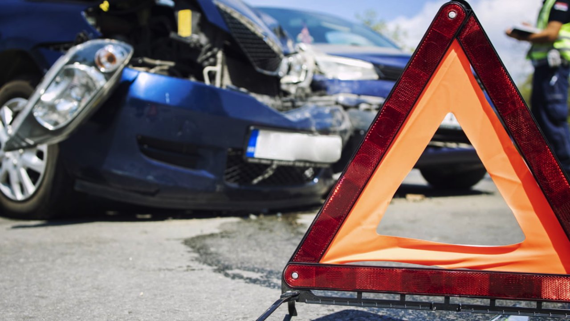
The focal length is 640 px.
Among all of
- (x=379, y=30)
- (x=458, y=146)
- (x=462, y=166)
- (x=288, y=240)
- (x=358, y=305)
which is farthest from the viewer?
(x=379, y=30)

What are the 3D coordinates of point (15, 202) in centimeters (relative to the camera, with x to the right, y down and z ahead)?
(-162, 25, 386)

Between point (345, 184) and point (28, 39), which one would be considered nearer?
point (345, 184)

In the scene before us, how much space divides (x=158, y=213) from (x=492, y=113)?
2.90 metres

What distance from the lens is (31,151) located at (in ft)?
12.4

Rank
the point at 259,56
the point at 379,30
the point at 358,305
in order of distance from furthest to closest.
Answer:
1. the point at 379,30
2. the point at 259,56
3. the point at 358,305

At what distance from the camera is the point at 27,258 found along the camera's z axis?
2.89 m

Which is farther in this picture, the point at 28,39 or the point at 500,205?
the point at 500,205

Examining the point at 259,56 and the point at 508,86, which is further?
the point at 259,56

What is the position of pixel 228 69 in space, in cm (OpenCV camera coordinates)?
(-37, -59, 416)

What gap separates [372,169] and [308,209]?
2.82 metres

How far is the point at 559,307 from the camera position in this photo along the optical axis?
2.45m

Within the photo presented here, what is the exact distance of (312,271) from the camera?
183 cm

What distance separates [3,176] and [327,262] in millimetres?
2799

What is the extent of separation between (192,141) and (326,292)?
1.44 m

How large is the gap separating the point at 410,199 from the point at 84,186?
2908 millimetres

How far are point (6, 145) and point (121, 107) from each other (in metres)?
0.62

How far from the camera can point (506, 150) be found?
183cm

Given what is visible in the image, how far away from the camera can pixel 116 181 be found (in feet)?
11.8

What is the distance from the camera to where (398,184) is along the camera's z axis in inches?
74.4

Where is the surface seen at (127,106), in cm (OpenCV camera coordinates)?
(-86, -29, 349)

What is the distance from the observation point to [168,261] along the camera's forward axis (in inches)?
115

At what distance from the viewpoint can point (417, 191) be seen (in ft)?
20.6
